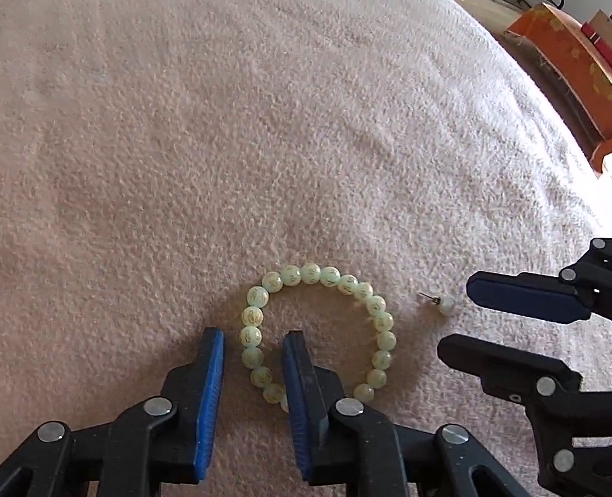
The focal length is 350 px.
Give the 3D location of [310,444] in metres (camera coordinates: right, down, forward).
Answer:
(0.002, 0.044, 0.071)

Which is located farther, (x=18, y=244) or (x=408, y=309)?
(x=408, y=309)

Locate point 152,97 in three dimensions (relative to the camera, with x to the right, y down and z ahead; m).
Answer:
(-0.071, -0.073, 0.145)

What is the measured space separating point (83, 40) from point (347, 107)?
160mm

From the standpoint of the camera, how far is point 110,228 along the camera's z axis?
4.59 inches

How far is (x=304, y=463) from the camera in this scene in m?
0.069

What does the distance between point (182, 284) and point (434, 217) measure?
0.122 meters

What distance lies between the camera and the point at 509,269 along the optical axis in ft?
0.567

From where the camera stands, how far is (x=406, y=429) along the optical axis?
77 mm

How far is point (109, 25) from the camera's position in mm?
159

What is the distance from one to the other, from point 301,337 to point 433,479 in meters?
0.063

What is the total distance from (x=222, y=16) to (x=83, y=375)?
0.213m

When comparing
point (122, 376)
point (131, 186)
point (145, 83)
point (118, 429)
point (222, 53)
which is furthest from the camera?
point (222, 53)

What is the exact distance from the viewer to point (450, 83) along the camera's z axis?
22.6 centimetres

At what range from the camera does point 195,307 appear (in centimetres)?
11.7

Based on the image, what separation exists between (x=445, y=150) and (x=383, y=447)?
0.171 m

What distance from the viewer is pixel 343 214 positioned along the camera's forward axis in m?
0.149

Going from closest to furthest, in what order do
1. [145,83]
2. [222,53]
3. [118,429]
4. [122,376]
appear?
[118,429] → [122,376] → [145,83] → [222,53]

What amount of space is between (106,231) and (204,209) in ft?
0.128

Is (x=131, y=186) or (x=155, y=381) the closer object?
(x=155, y=381)

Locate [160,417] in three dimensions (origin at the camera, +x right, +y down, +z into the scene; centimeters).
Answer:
(-3.2, 3.9, 6.8)

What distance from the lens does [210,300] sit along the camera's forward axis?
0.391ft

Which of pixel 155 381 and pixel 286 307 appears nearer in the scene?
pixel 155 381
